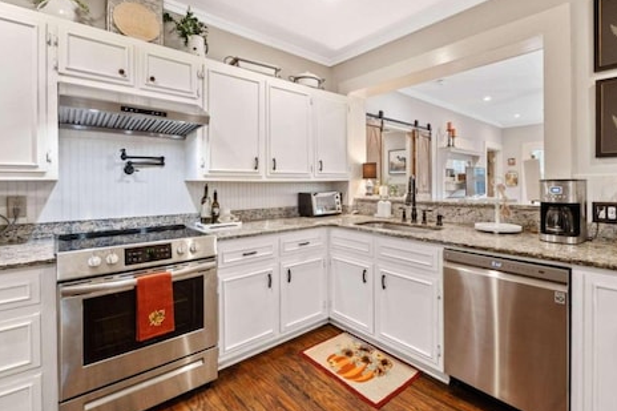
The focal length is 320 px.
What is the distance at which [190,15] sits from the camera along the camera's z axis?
2.53 meters

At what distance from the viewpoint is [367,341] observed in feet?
8.63

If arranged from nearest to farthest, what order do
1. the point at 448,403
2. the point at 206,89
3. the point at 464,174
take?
1. the point at 448,403
2. the point at 206,89
3. the point at 464,174

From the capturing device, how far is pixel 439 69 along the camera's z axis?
2790 mm

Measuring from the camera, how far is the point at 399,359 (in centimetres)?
238

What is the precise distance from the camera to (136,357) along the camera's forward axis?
1.91 meters

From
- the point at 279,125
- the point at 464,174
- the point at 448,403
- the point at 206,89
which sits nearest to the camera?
the point at 448,403

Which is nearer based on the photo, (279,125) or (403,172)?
(279,125)

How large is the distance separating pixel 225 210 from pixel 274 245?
0.71 meters

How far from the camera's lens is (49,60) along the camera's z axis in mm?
1911

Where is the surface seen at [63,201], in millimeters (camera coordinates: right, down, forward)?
(-1670, -36, 2281)

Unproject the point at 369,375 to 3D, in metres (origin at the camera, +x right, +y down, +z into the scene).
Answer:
(0.43, 1.16, 2.22)

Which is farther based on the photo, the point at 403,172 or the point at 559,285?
the point at 403,172

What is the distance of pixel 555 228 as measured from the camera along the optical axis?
1855 mm

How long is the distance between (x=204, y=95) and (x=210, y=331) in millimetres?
1740

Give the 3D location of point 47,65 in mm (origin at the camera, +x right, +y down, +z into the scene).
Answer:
(-1515, -821, 1908)

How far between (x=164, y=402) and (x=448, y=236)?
2079 mm

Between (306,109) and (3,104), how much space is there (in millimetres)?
2178

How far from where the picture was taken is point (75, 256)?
67.3 inches

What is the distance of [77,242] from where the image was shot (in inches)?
77.7

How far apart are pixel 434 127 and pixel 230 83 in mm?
4126

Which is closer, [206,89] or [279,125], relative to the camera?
[206,89]

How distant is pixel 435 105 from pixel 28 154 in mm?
5594
